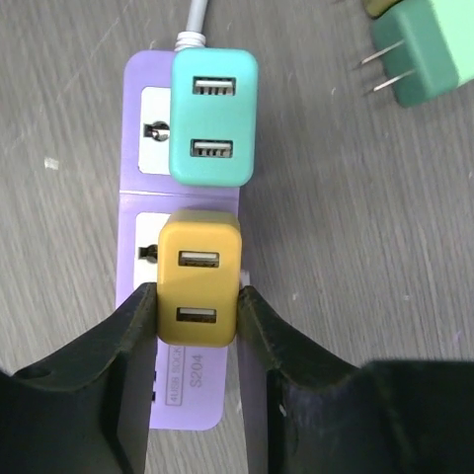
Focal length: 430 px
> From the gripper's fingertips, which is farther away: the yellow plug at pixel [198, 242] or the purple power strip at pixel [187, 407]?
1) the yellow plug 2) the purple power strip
2) the purple power strip
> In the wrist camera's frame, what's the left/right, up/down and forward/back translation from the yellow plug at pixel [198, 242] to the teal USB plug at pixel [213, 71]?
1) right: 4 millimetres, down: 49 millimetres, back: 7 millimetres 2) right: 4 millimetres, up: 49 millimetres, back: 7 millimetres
2) right: 4 millimetres, up: 49 millimetres, back: 7 millimetres
